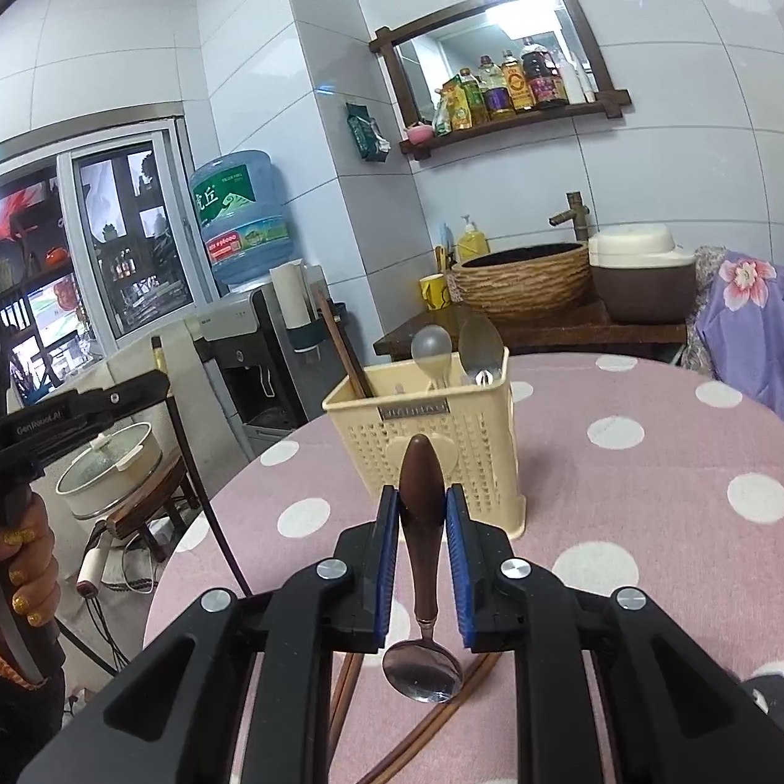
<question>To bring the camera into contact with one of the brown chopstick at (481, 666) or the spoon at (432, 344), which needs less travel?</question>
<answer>The brown chopstick</answer>
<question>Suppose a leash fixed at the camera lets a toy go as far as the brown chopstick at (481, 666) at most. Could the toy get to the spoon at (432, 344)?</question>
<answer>No</answer>
